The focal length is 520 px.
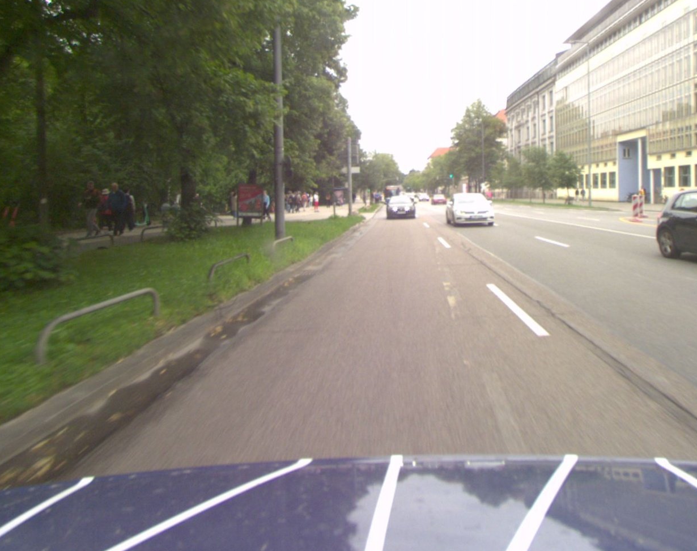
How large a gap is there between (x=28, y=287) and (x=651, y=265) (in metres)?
11.0

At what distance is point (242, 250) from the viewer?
1289cm

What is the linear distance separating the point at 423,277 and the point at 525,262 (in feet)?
10.0

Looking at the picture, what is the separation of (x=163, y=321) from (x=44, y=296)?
237 centimetres

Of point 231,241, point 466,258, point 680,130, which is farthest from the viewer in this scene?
point 680,130

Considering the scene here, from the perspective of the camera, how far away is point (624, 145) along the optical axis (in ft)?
178

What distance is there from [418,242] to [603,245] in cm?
593

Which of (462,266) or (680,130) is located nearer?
(462,266)

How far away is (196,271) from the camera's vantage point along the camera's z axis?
9615 mm

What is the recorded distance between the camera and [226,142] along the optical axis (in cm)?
920

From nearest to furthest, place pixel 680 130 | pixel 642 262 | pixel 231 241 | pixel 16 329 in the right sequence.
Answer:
pixel 16 329, pixel 642 262, pixel 231 241, pixel 680 130

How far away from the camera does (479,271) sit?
423 inches

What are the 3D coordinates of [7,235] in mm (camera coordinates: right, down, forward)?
(-4978, -645, 8150)

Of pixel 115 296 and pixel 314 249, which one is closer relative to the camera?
pixel 115 296

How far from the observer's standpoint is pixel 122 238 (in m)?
18.0

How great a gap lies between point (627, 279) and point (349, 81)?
14.2 m

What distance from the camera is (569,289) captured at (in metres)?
8.31

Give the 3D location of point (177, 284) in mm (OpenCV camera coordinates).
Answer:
(-2711, 91, 8758)

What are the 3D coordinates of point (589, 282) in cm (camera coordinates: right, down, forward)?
(433, 12, 893)

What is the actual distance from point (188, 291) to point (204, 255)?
4.49 meters

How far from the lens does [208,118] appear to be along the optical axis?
27.5 feet

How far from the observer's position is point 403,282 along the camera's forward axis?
9.99 metres

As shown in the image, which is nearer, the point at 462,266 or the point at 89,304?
the point at 89,304
